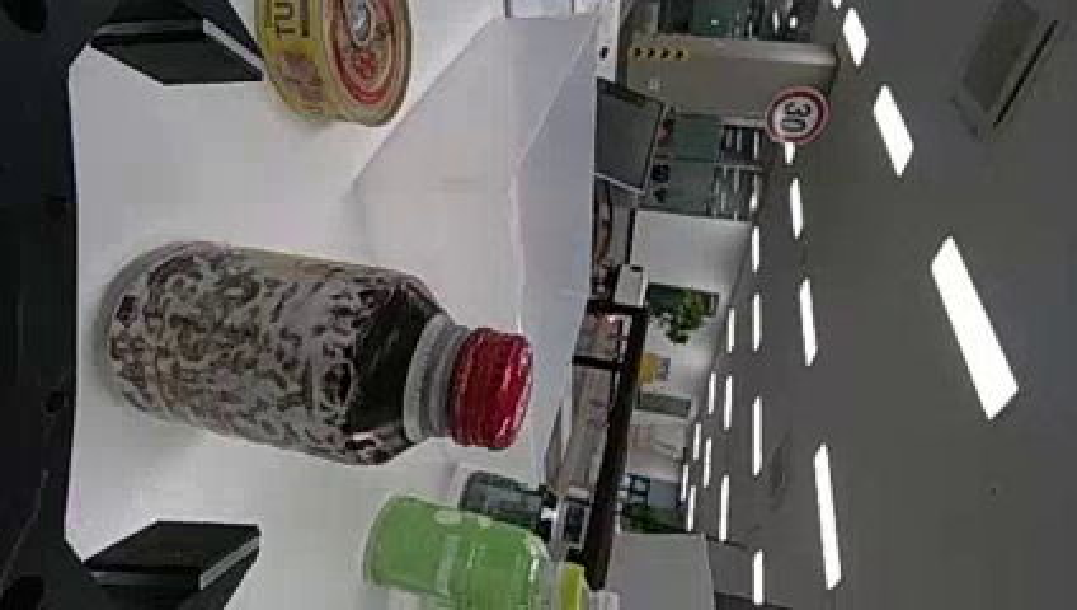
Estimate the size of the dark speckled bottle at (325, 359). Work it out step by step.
Real size ~ 13.7 cm
Endpoints: (107, 326), (528, 390)
Apparent size = sqrt((528 - 107)**2 + (390 - 326)**2) = 426 px
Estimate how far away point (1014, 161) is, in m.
2.995
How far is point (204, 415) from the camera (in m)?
0.171
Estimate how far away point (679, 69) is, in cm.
778.7
